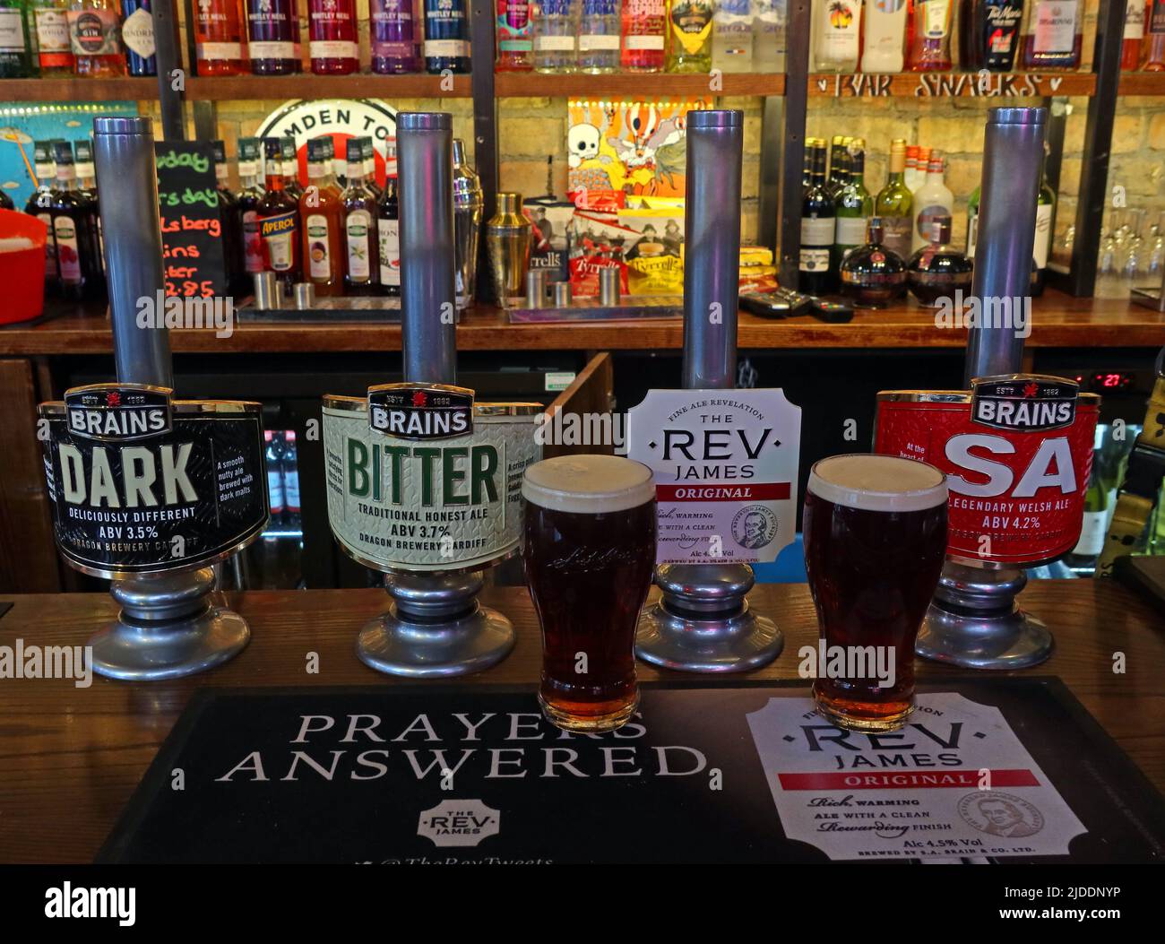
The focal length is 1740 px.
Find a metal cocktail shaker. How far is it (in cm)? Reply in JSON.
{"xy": [466, 221], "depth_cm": 307.3}
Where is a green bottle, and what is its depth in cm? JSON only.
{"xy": [851, 204], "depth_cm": 324.0}
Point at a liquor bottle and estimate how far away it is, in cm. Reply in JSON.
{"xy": [74, 232], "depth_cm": 321.1}
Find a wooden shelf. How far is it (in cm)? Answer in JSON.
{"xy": [634, 84], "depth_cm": 305.3}
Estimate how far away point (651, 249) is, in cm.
321.8
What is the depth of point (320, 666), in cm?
171.3
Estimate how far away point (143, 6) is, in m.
3.135
